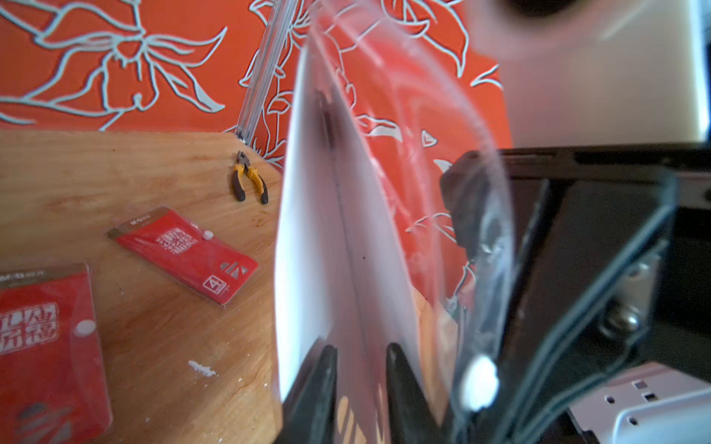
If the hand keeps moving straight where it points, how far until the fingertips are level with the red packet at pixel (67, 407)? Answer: approx. 0.042 metres
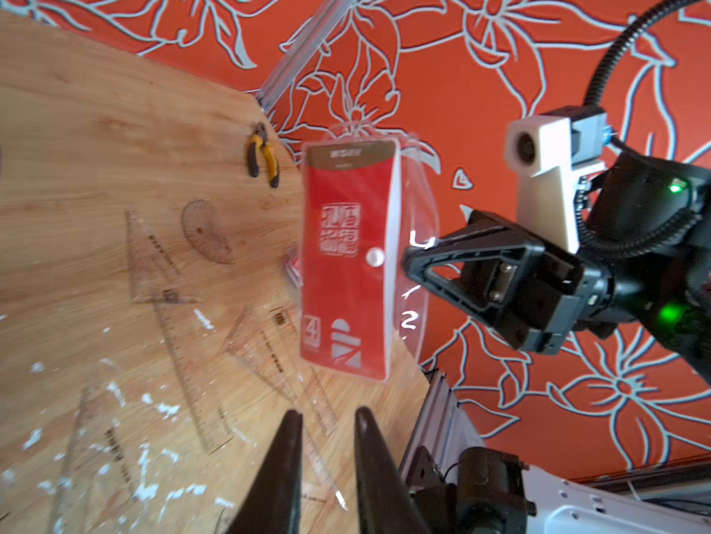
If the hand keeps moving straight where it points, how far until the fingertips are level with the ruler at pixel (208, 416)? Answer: approx. 0.133 metres
